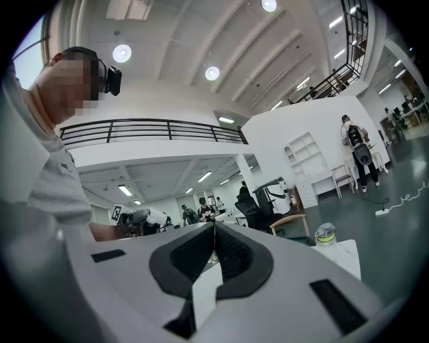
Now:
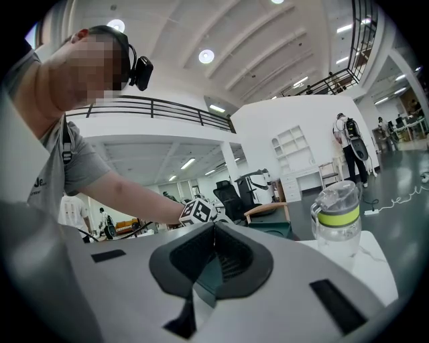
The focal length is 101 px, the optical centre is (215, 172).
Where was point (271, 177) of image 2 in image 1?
[287, 184]
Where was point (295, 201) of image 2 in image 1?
[312, 206]
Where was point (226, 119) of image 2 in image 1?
[237, 131]
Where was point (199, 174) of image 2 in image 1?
[214, 184]
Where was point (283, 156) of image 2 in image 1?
[296, 163]
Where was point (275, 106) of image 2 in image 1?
[282, 116]
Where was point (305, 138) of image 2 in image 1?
[316, 143]
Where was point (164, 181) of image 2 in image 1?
[181, 193]
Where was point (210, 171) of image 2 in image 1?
[224, 181]
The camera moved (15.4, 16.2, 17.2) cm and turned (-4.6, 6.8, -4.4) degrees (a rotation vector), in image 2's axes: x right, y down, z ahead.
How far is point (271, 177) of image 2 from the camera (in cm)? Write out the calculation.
Match in image 1: (287, 184)
Lens distortion: too large to triangulate
Depth ≈ 296.3 cm
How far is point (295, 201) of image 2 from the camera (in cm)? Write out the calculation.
Match in image 1: (312, 206)
Lens distortion: too large to triangulate
Depth ≈ 212.2 cm
